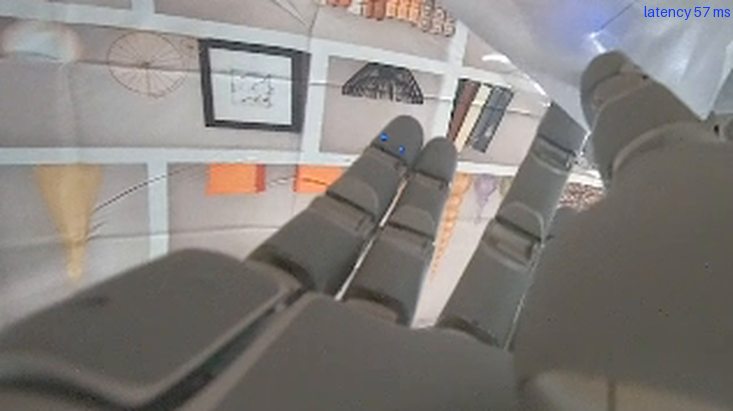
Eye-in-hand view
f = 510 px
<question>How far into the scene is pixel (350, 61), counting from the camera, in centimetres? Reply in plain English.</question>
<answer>Around 68.8 cm.</answer>
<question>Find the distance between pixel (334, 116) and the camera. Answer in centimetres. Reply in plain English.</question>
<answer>The depth is 71.6 cm.</answer>
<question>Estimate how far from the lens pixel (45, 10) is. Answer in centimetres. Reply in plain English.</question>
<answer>Close to 59.5 cm.</answer>
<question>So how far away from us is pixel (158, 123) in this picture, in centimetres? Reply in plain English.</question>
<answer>Estimated at 66.7 cm.</answer>
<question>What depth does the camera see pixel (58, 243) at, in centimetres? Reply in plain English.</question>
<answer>Around 70.4 cm.</answer>
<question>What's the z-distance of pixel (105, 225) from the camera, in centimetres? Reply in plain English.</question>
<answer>70.7 cm.</answer>
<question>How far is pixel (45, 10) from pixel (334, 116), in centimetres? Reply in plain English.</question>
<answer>The distance is about 28.4 cm.</answer>
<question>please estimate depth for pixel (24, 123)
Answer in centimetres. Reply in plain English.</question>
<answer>It's 63.7 cm away.</answer>
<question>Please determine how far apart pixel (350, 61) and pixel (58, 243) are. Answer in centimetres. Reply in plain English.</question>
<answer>About 37.6 cm apart.</answer>
